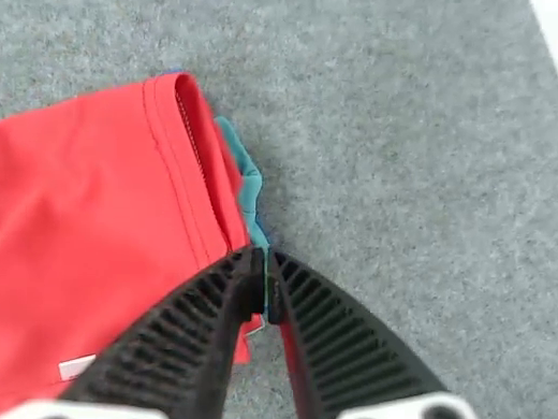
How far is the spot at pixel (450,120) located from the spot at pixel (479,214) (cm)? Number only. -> 7
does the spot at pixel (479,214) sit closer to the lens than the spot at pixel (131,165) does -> no
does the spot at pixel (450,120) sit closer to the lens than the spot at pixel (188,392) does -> no
